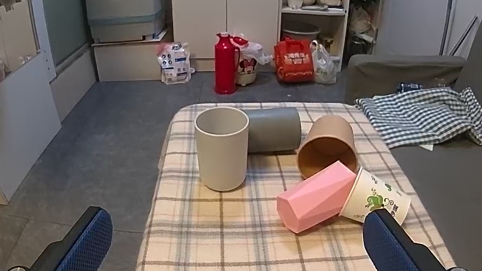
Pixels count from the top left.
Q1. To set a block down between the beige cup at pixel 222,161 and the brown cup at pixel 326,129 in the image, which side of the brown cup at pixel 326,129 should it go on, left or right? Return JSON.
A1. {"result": "left"}

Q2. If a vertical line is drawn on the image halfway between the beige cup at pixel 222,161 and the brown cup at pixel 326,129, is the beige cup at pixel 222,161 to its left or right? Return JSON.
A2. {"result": "left"}

